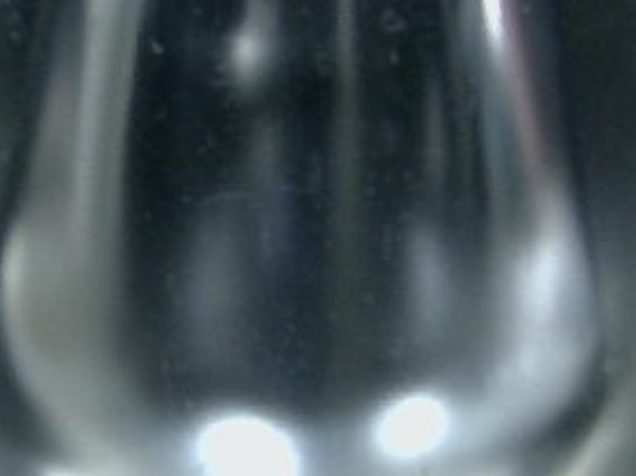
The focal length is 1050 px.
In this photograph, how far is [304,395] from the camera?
0.503 ft

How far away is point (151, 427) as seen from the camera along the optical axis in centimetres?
14.7

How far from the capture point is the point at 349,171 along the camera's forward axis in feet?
0.524

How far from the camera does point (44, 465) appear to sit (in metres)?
0.142

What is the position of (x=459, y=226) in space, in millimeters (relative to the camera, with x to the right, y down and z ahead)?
(21, -2, 162)

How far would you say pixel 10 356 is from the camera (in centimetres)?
14.5

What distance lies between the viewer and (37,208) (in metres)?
0.150

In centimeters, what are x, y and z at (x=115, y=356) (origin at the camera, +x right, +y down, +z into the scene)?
(-2.9, 1.7, 14.9)

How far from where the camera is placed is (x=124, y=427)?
0.480ft

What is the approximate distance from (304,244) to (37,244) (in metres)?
0.039

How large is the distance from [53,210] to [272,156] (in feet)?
0.109

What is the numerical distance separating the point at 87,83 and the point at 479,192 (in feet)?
0.199

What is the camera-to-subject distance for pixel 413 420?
155 millimetres

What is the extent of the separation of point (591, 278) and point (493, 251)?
1.8 cm

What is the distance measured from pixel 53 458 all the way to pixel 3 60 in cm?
5.8

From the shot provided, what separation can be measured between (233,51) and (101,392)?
54mm

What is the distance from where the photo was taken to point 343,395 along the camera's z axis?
0.505 ft

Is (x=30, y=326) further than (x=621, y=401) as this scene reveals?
No

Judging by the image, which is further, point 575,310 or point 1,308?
point 575,310

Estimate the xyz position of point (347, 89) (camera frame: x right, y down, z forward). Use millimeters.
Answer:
(4, -22, 161)
